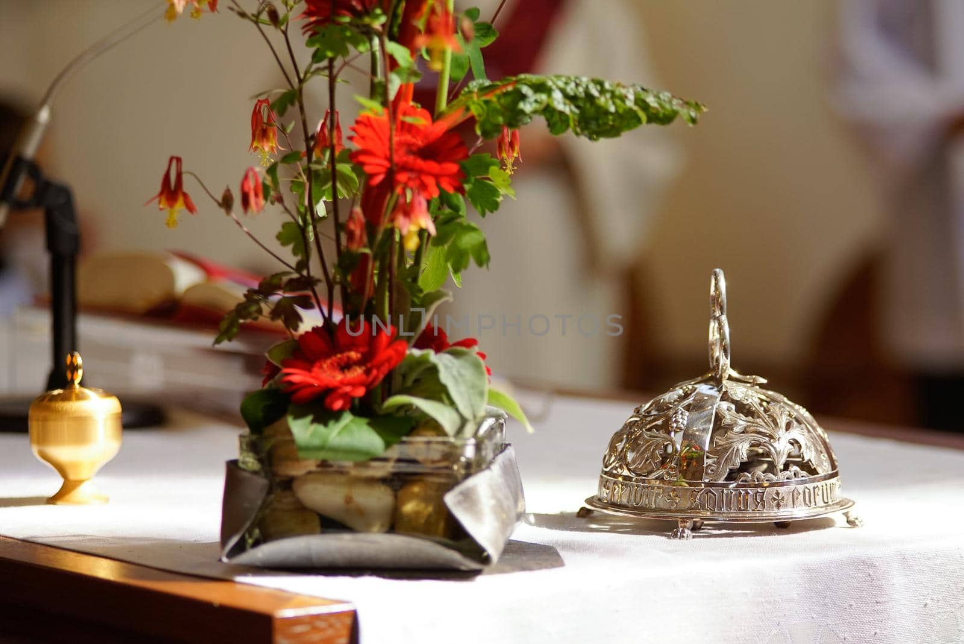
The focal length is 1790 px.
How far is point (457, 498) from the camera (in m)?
1.150
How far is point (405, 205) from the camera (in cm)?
113.4
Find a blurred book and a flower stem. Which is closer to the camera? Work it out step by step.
Blurred book: pixel (170, 290), depth ≈ 204.4 cm
Flower stem: pixel (308, 181), depth ≈ 120.1 cm
Comparison: 120.1 < 204.4
Answer: flower stem
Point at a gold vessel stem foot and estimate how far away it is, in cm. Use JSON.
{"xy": [77, 494], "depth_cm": 142.7}
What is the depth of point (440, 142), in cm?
116.6
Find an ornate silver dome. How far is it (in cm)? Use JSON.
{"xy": [719, 450], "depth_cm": 128.8}
